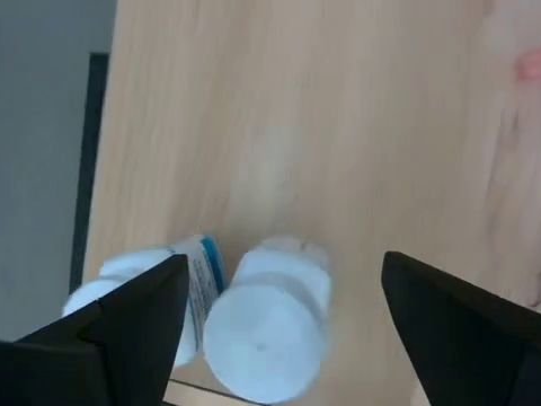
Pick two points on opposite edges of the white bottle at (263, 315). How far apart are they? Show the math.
Real size ≈ 3.7 cm
Edges: (218, 301), (327, 337)
Apparent size = √((327 − 218)² + (337 − 301)²) = 115 px
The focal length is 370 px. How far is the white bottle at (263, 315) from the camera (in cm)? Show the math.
Depth = focal length × real size / apparent size = 370 × 3.7 / 115 = 11.9 cm
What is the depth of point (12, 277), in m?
1.315
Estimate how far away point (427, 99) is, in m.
0.314
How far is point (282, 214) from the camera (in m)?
0.194
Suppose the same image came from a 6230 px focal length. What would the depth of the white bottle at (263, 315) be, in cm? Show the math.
Depth = focal length × real size / apparent size = 6230 × 3.7 / 115 = 200.4 cm
